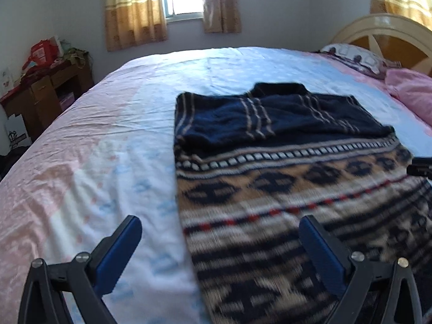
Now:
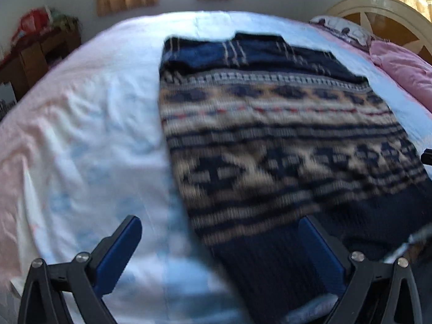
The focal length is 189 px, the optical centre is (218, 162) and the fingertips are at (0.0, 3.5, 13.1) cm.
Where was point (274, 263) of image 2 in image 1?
out of view
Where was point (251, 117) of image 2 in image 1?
[286, 224]
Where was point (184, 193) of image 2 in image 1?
out of view
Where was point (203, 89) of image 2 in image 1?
[228, 182]
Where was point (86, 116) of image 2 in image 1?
[95, 208]
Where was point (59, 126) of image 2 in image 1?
[66, 215]
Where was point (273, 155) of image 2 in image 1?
[308, 270]
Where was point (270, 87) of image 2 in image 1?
[303, 172]
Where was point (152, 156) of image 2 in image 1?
[177, 277]
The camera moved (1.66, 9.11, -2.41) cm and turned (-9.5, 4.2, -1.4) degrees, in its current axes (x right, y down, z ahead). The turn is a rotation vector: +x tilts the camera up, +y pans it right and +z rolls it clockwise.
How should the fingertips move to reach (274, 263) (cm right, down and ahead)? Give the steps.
Match in image 1: out of view, so can't triangulate
Depth by eye ≈ 13.0 cm
Right of the camera ≈ 4.4 cm
Down from the camera ≈ 8.0 cm
From the fingertips = (right, down, depth) - fingertips = (4.4, 8.0, 13.0) - (0.0, 3.5, 13.1) = (4.4, 4.5, -0.1) cm
Would the fingertips close on that exact spot? no
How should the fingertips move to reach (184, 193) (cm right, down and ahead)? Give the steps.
Match in image 1: out of view, so can't triangulate
Depth by eye ≈ 16.9 cm
Right of the camera = (x - centre x) × depth / focal length = (184 - 218) × 16.9 / 189 = -3.0 cm
Down from the camera = (y - centre y) × depth / focal length = (193 - 162) × 16.9 / 189 = 2.8 cm
From the fingertips = (right, down, depth) - fingertips = (-3.0, 2.8, 16.9) - (0.0, 3.5, 13.1) = (-3.0, -0.7, 3.8) cm
Would the fingertips close on that exact spot? no
